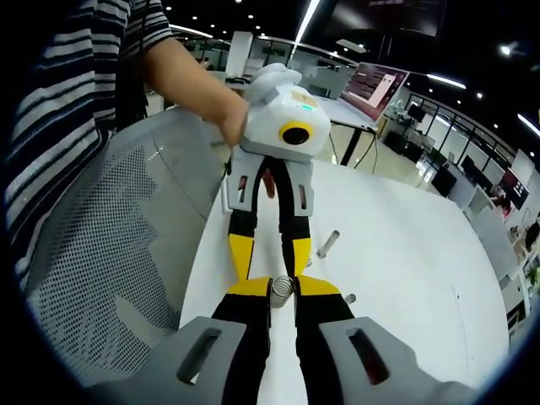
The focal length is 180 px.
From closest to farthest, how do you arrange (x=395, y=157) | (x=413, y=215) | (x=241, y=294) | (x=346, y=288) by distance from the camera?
(x=241, y=294), (x=346, y=288), (x=413, y=215), (x=395, y=157)

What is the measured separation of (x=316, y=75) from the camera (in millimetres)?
4416

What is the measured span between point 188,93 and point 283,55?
19.499 feet

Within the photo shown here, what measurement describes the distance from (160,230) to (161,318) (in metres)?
0.13

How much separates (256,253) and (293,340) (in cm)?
13.8

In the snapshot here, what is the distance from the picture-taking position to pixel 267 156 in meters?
0.17

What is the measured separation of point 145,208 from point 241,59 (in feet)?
19.59

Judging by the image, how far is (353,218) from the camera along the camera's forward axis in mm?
370

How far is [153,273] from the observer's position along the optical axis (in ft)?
0.61

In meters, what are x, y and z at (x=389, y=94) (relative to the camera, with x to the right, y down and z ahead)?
(0.371, -0.352, 0.425)

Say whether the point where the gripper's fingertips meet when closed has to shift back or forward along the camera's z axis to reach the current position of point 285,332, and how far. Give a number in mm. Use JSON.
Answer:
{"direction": "forward", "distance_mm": 51}

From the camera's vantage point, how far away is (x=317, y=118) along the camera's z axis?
12.6cm

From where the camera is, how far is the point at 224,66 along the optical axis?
4084 millimetres

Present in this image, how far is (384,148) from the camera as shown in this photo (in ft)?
13.43

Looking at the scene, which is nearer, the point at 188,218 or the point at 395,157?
the point at 188,218

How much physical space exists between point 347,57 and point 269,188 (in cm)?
632.2

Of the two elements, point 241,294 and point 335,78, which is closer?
point 241,294

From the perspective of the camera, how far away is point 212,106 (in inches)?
7.64

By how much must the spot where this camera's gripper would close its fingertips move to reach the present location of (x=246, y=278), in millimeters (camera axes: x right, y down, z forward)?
(-30, 6, 20)

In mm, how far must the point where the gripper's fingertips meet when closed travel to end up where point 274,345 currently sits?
115

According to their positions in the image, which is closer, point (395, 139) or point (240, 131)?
point (240, 131)

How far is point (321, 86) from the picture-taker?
457.2 cm

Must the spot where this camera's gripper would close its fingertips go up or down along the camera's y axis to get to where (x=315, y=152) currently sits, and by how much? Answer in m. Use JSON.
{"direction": "up", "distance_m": 0.109}

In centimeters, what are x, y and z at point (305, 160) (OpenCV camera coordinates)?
(3.0, -4.1, 18.0)

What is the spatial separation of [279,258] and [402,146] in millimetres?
5488

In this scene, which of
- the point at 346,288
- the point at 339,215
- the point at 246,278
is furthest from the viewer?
the point at 339,215

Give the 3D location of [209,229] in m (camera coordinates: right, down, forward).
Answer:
(-0.109, 0.046, 0.274)
